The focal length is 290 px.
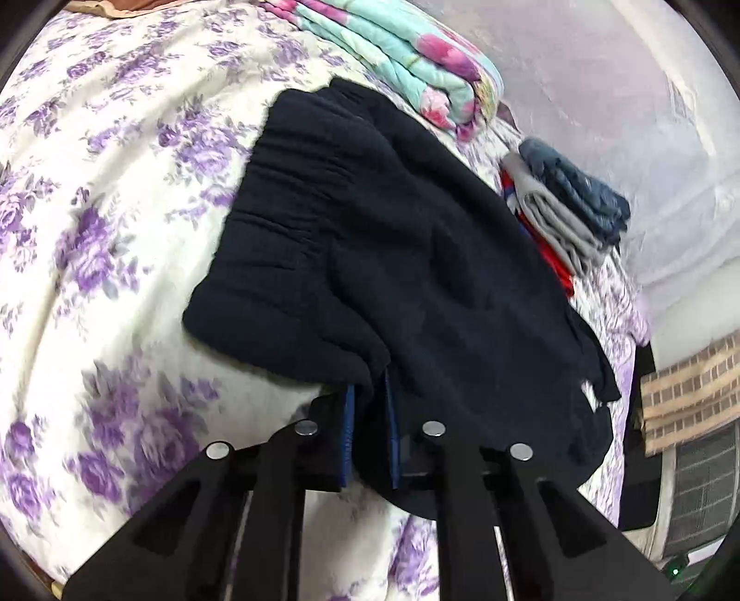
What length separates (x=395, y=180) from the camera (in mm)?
149

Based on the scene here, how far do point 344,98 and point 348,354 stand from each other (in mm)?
202

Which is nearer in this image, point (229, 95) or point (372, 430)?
point (372, 430)

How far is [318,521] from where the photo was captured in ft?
0.304

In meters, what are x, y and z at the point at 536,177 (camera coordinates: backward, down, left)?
(-0.343, -0.190, -0.255)

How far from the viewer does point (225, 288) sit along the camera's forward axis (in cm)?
10.4

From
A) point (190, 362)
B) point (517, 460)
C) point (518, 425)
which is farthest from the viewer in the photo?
point (518, 425)

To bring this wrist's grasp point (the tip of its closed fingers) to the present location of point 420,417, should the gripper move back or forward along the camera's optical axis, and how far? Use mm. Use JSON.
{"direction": "back", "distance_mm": 49}

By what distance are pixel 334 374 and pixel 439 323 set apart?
80 mm

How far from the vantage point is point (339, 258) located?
130mm

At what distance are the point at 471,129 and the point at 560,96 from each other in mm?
474

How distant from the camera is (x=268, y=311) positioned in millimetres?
108

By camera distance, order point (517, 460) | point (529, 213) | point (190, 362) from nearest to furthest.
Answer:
point (517, 460)
point (190, 362)
point (529, 213)

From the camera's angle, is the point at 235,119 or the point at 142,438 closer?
the point at 142,438

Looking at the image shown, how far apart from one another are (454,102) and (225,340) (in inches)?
15.47

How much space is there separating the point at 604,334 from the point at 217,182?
948 millimetres

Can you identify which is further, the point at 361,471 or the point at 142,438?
the point at 361,471

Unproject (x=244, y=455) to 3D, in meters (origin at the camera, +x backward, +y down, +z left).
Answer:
(-0.068, 0.044, 0.035)

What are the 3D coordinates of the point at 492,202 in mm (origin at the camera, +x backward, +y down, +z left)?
(-246, -99, -121)

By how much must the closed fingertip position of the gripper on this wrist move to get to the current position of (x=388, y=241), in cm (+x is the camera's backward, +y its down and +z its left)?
(-1.6, -6.8, -1.1)

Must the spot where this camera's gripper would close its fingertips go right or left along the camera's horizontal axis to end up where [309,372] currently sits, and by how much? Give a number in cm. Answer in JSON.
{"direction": "left", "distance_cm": 2.3}

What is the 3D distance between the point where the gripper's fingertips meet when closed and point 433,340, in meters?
0.050

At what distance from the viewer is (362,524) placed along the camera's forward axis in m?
0.103

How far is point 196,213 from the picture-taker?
0.373 feet

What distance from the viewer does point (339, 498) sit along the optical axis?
10.3 centimetres

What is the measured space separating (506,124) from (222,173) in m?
0.768

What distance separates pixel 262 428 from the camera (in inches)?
3.97
